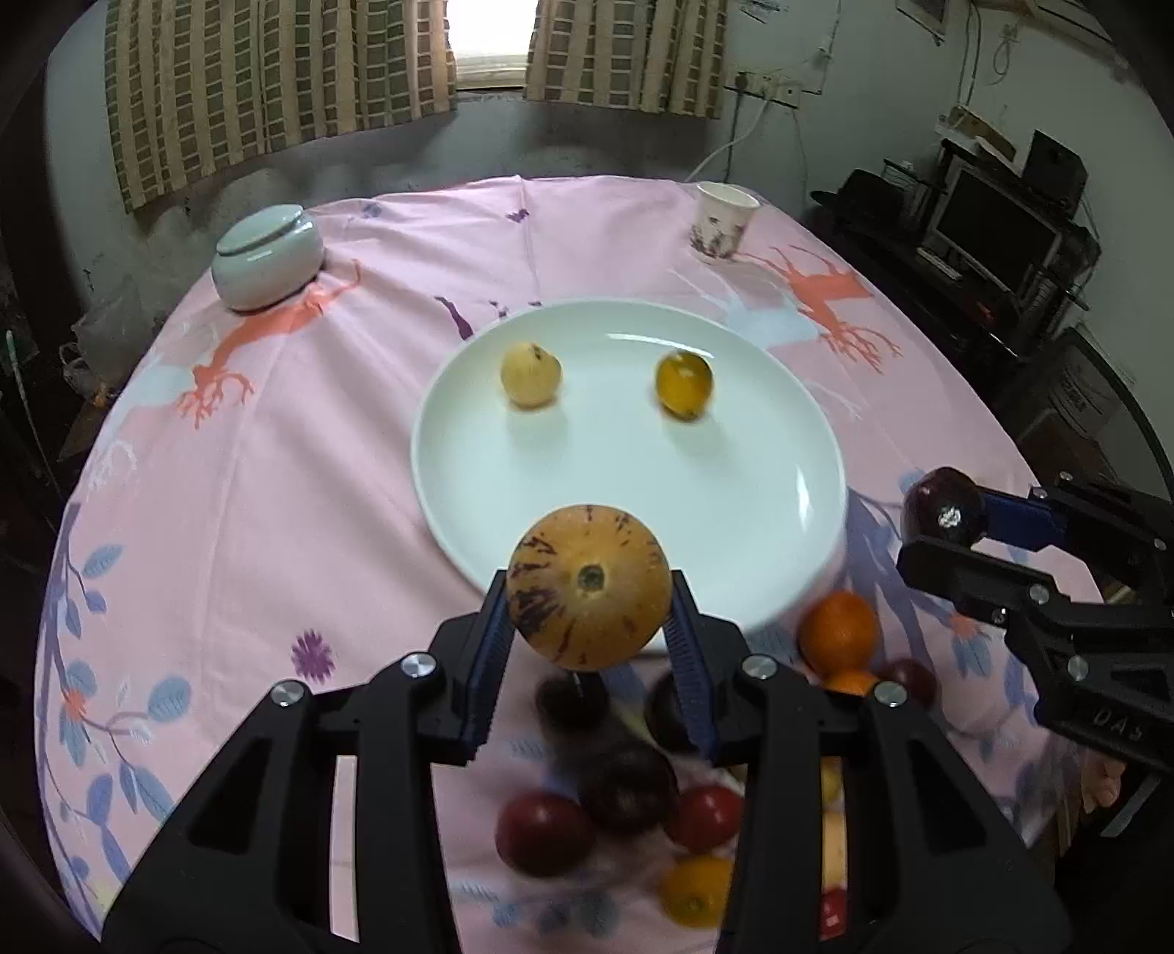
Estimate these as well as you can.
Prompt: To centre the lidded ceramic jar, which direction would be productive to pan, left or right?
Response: left

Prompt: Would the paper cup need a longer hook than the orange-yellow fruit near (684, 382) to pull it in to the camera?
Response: yes

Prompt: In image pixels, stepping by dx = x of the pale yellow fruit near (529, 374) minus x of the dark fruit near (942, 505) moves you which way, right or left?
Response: left

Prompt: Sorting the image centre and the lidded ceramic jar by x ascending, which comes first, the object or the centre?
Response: the object

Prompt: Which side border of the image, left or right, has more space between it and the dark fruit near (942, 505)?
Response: left

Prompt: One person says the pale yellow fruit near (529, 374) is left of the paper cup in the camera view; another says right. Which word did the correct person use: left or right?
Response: left

